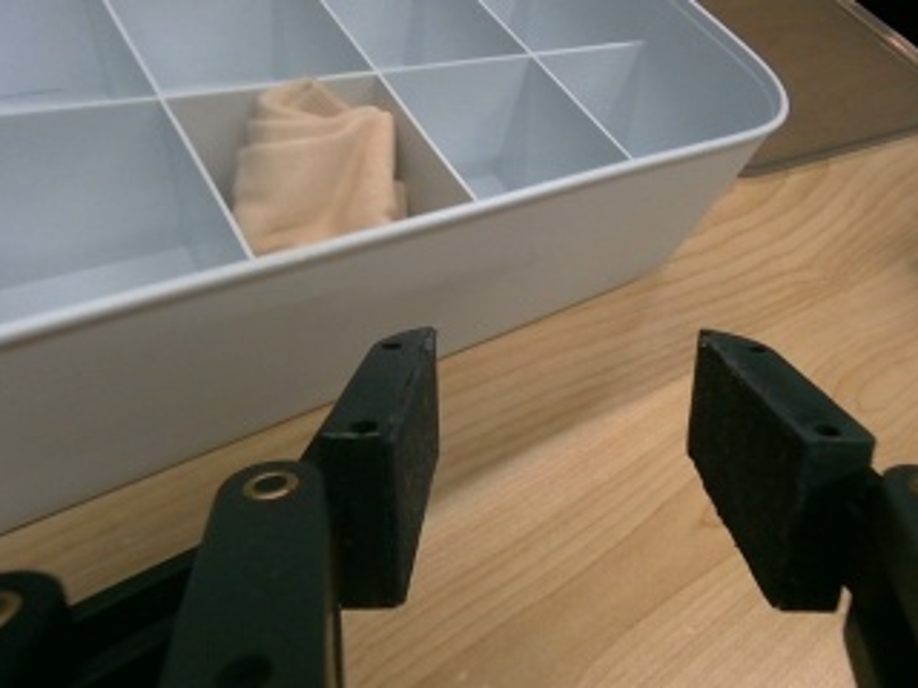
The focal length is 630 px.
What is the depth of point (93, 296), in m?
0.181
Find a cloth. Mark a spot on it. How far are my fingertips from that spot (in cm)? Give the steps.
Where the fingertips would meet: at (561, 386), depth ≈ 11.4 cm
Cloth: at (316, 161), depth ≈ 17.1 cm
Forward = object depth - fingertip depth = 17.1 - 11.4 = 5.7 cm
Right of the fingertips ≈ -6.2 cm
Down from the fingertips ≈ -5.8 cm
Total distance = √(forward² + right² + down²) = √(5.7² + (-6.2)² + (-5.8)²) = 10.2 cm
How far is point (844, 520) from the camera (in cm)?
7.2
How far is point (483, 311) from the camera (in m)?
0.186
